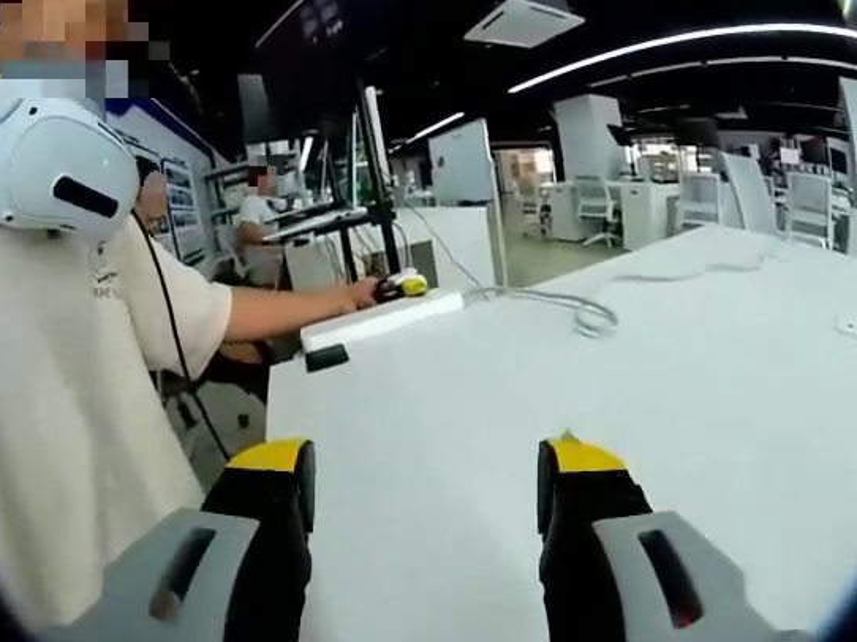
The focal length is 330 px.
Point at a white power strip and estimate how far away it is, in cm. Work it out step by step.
Pixel: (392, 315)
Edge pixels: (302, 342), (463, 295)
Apparent span = sqrt((463 - 302)^2 + (342 - 295)^2) = 168 px
Real span ≈ 22.8 cm
Depth = focal length * real span / apparent span = 330 * 22.8 / 168 = 44.8 cm
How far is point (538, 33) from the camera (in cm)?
249.7
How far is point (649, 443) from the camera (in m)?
0.17
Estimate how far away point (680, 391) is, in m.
0.20
